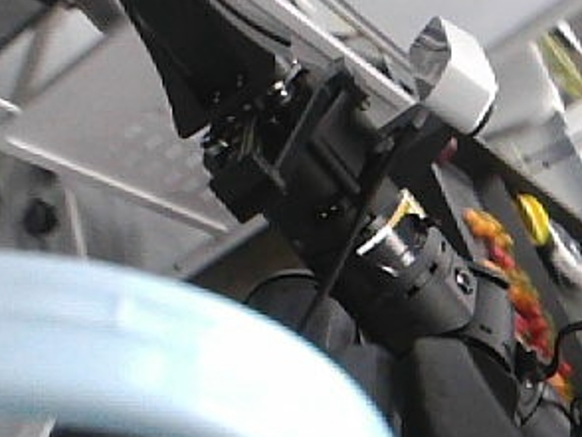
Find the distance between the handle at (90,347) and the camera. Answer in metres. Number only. 0.071
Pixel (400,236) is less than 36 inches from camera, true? Yes.
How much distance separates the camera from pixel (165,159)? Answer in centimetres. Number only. 140.0
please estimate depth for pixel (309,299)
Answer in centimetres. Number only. 52.2
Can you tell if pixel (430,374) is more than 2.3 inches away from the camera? Yes.
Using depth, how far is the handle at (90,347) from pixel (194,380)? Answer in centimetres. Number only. 0.8
